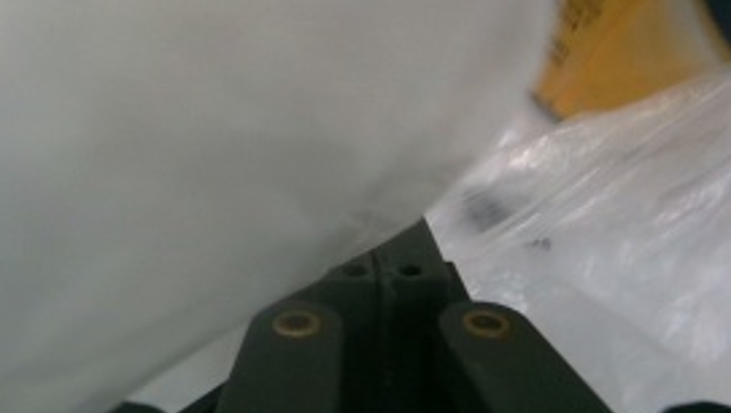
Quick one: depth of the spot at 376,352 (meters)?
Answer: It's roughly 0.081 meters from the lens.
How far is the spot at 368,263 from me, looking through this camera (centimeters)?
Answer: It's roughly 8.8 centimeters from the lens.
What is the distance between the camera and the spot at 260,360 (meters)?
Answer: The spot at 260,360 sits about 0.065 meters away.
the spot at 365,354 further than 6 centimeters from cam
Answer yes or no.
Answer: yes
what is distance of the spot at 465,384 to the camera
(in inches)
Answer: 2.5 inches, roughly.
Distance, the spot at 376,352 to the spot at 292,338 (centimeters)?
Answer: They're about 1.6 centimeters apart.
